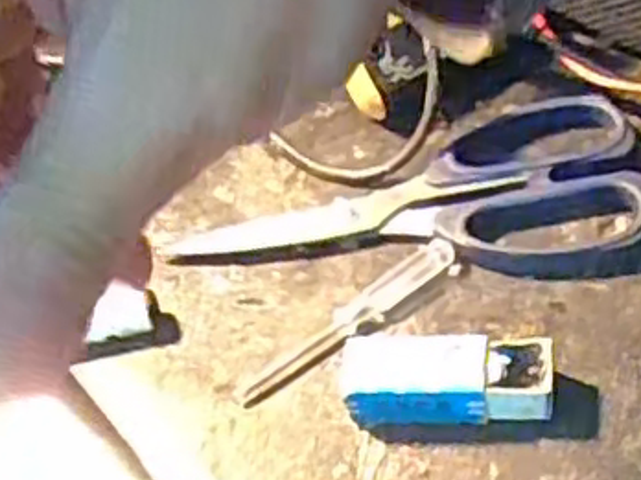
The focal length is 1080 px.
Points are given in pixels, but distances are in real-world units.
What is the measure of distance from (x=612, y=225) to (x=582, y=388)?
2.92 inches

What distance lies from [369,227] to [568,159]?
0.08 meters

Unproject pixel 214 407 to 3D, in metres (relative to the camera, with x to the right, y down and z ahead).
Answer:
(-0.036, 0.058, 0.376)

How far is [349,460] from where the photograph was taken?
0.35 m

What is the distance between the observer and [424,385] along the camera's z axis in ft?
1.12

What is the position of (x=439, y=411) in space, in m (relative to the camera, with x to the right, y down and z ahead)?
(0.039, 0.056, 0.347)

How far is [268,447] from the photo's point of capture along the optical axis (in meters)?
0.36

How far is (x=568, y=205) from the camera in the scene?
0.40 meters

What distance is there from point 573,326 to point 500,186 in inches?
2.60

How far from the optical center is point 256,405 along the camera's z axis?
37.3 cm

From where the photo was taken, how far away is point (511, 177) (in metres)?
0.41

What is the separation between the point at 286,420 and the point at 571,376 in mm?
98

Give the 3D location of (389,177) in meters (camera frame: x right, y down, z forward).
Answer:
(0.028, -0.023, 0.428)

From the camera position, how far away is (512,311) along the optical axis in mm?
376

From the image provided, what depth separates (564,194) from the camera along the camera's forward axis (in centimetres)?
39.4

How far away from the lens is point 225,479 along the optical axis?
357 mm
